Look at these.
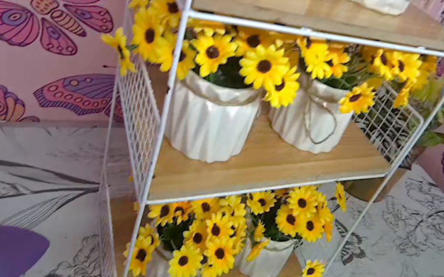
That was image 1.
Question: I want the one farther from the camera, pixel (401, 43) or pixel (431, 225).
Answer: pixel (431, 225)

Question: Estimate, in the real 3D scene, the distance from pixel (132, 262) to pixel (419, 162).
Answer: roughly 844 millimetres

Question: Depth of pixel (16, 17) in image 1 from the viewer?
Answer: roughly 575 millimetres

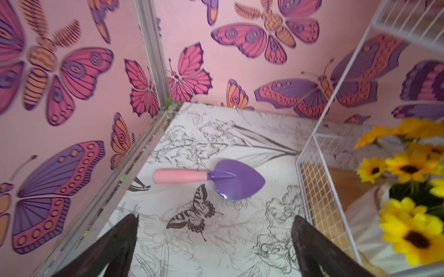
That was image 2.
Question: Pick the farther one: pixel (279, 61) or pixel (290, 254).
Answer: pixel (279, 61)

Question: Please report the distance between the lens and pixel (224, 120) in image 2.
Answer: roughly 440 millimetres

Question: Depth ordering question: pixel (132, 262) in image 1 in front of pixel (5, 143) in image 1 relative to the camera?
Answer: yes

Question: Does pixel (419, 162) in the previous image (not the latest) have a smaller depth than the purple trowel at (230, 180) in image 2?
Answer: no

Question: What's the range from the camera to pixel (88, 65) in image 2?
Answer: roughly 281 millimetres

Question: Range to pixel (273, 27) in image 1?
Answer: roughly 241 millimetres

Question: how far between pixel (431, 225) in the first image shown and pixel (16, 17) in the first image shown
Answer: roughly 868 millimetres

